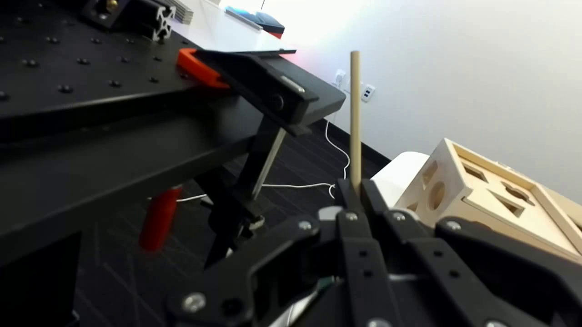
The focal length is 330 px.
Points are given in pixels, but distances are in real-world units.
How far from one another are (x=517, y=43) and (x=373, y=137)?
4.070 ft

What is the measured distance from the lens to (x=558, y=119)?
7.410 ft

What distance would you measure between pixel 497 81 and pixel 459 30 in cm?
46.1

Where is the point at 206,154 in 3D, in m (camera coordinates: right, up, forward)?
(-0.048, 0.006, 0.182)

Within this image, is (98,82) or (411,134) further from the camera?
(411,134)

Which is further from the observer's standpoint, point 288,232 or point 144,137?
point 144,137

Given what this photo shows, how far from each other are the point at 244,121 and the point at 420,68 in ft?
8.95

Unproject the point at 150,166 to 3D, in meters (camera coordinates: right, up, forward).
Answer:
(-0.067, -0.001, 0.155)

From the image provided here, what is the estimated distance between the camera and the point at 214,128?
0.21 m

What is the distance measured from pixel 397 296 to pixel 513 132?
281.1cm

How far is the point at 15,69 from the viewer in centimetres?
15.2

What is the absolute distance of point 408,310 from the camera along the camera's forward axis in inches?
3.30

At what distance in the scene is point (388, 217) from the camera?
0.416ft

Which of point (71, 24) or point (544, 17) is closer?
point (71, 24)

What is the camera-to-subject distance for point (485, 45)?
2367 millimetres

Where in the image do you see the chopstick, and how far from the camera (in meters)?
(354,118), 0.161 meters

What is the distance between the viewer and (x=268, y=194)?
76.67 inches

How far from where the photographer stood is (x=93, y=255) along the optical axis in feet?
3.78
